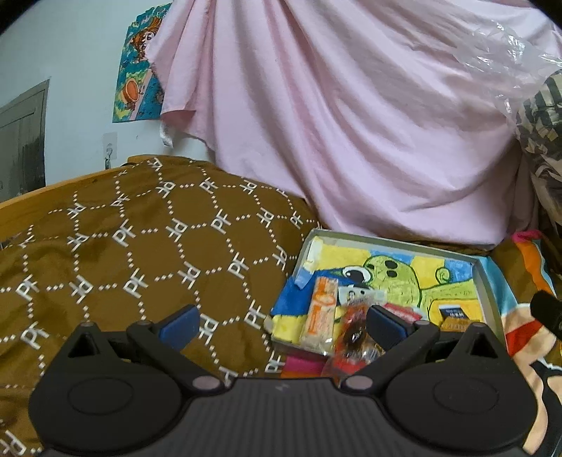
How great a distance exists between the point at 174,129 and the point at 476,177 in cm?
71.6

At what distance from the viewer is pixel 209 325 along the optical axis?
12.34 inches

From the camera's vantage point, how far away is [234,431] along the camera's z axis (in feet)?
0.140

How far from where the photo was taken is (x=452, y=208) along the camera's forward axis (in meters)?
0.487

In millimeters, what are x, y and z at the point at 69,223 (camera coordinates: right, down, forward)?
(-292, -27, 266)

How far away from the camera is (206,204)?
0.386 meters

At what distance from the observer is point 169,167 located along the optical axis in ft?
1.298

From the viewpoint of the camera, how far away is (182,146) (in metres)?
0.589

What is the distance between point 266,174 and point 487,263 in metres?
0.527

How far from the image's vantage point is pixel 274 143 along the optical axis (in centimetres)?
49.4

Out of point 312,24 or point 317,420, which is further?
point 312,24

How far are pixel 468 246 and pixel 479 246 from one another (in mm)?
34

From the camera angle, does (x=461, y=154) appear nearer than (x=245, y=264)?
No

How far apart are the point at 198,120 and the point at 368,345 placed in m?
0.588

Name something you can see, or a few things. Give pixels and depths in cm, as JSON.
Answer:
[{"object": "orange biscuit pack", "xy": [320, 318], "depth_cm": 31.1}, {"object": "shallow grey tray", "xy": [393, 244], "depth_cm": 46.5}, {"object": "brown patterned cushion", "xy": [141, 253], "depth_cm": 30.7}]

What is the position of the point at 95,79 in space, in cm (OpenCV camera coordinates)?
(-60.8, -53.1, 54.9)

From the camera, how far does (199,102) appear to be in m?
0.529

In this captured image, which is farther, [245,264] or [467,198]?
[467,198]
